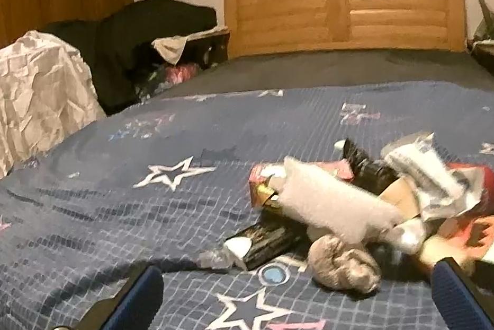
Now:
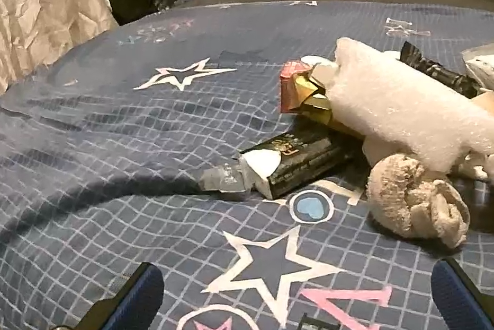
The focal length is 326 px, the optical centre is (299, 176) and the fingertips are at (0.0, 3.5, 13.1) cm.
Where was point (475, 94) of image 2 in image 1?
[393, 180]
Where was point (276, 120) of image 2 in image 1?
[248, 213]
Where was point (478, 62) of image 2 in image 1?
[395, 154]
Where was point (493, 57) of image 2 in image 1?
[408, 147]
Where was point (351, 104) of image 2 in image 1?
[293, 205]
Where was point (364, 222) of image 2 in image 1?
[309, 281]
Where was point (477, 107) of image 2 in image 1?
[375, 199]
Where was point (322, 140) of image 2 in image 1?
[279, 229]
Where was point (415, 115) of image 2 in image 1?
[333, 209]
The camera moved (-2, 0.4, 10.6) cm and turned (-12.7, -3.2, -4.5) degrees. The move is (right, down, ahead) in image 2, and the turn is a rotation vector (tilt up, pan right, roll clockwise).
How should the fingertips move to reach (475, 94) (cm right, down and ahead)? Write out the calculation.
Match in image 1: (393, 180)
Lens distortion: too large to triangulate
Depth by eye ≈ 23.9 cm
Right of the camera ≈ 14.8 cm
Down from the camera ≈ -6.8 cm
Offset = (right, down, depth) − fingertips = (14.8, -6.8, 23.9) − (0.0, 3.5, 13.1) = (14.8, -10.3, 10.8) cm
If I closed now, would that point be between the fingertips? no
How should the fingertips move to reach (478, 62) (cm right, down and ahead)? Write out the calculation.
Match in image 1: (395, 154)
Lens distortion: too large to triangulate
Depth by eye ≈ 24.0 cm
Right of the camera ≈ 15.6 cm
Down from the camera ≈ -9.9 cm
Offset = (right, down, depth) − fingertips = (15.6, -9.9, 24.0) − (0.0, 3.5, 13.1) = (15.6, -13.4, 10.9) cm
If I closed now, would that point be between the fingertips? no
